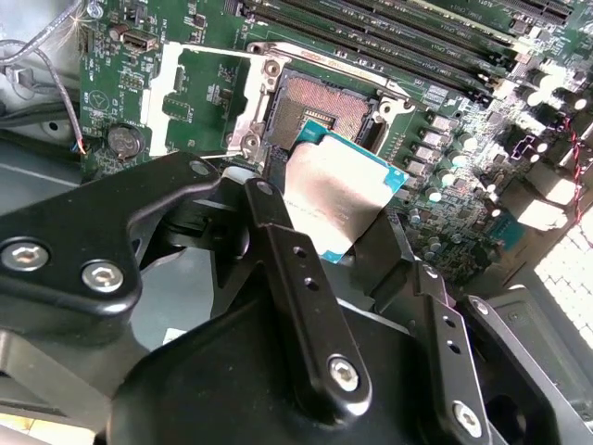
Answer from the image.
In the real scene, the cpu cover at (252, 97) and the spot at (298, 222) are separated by 9 cm, point to point.
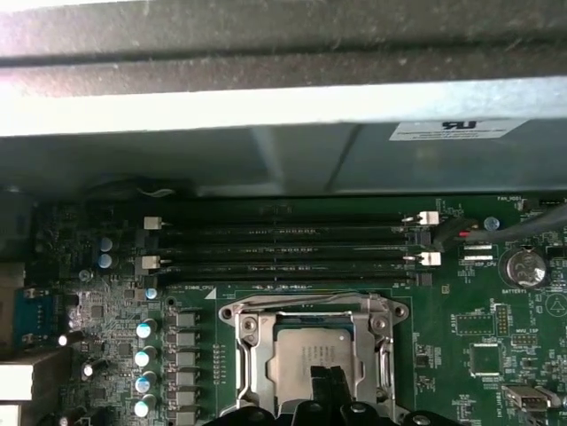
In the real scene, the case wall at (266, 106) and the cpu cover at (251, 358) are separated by 17 cm, point to point.
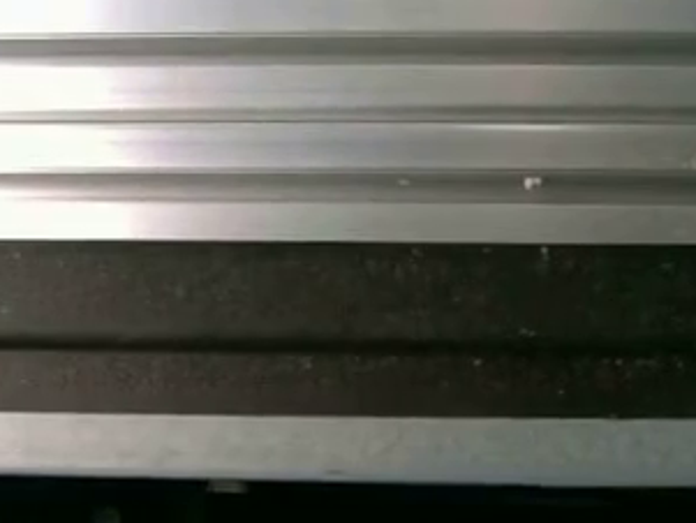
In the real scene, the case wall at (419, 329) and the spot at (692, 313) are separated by 2 cm, point to point.
